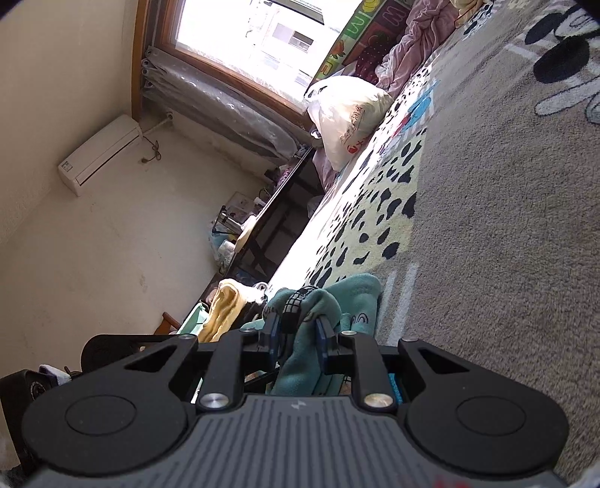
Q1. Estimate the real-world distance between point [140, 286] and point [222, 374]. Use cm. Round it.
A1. around 197 cm

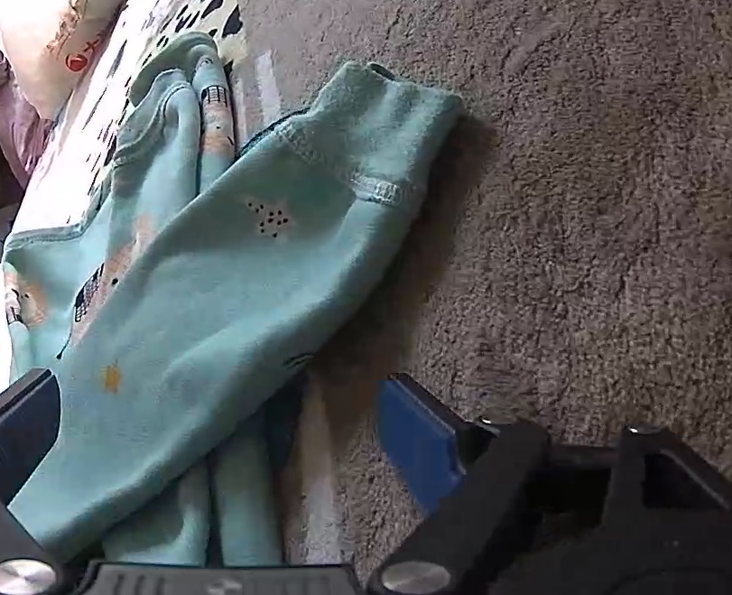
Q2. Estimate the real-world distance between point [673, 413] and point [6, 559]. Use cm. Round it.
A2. around 10 cm

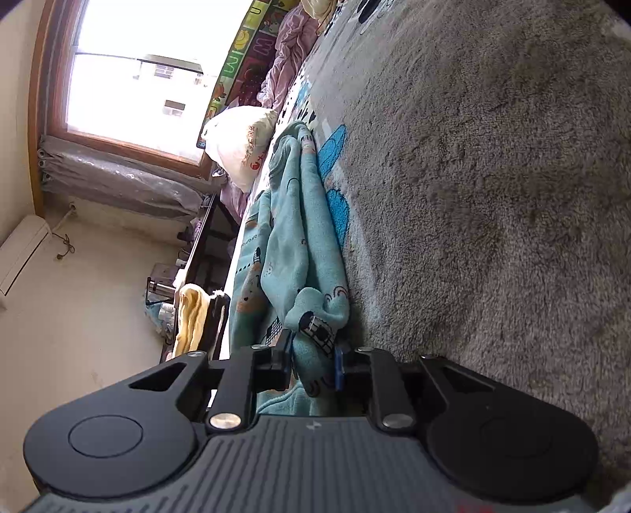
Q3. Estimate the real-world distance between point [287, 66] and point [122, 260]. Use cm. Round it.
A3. around 188 cm

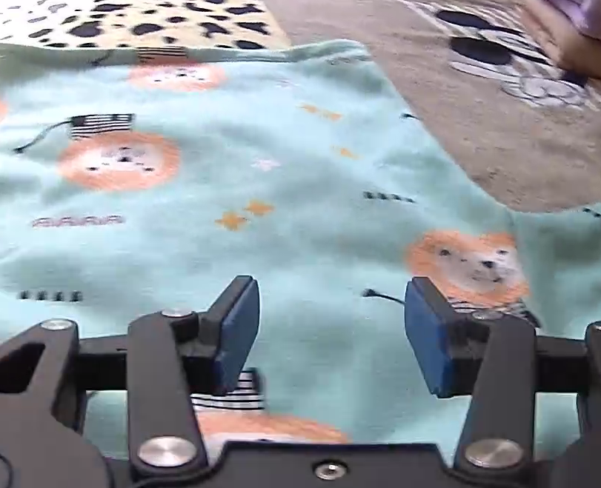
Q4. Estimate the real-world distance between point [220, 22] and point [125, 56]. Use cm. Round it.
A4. around 13 cm

